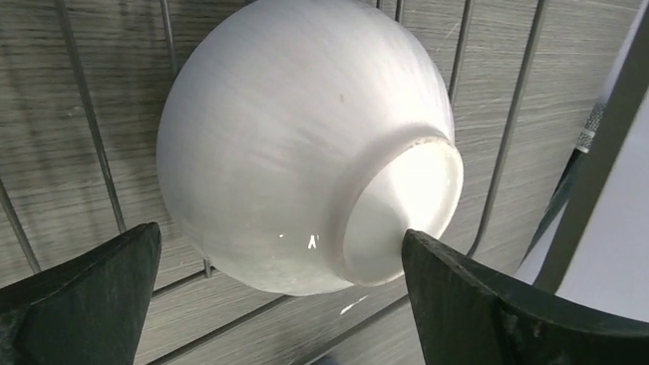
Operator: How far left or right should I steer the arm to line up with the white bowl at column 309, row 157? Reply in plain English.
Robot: The left/right displacement of the white bowl relative to the tool tip is 0.010 m right.
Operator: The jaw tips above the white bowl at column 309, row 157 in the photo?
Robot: No.
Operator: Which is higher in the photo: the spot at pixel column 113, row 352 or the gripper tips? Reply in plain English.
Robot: The gripper tips are higher in the photo.
